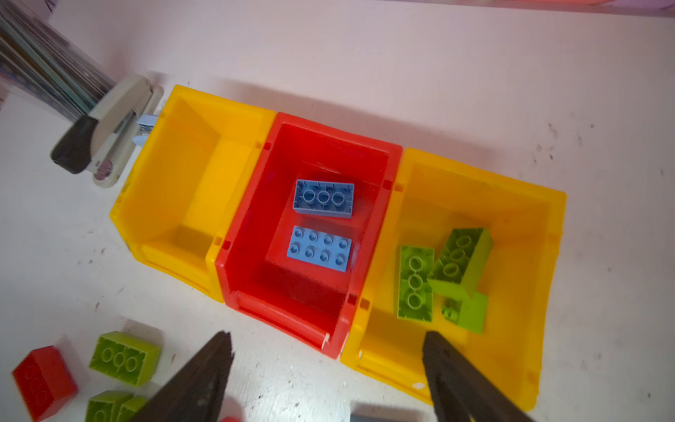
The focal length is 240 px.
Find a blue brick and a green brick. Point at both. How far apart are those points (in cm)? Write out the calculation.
Blue brick: at (320, 248), depth: about 24.2 cm
Green brick: at (125, 356), depth: about 25.3 cm
Gap in the image plane: about 23.6 cm
Depth gap = 25.3 - 24.2 = 1.1 cm
Distance = sqrt(gap in the image plane^2 + depth gap^2) = sqrt(23.6^2 + 1.1^2) = 23.6 cm
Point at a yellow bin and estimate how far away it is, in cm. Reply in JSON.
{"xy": [446, 195], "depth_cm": 22.5}
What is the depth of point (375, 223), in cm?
18.7
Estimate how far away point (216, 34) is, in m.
0.36
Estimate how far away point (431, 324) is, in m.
0.23
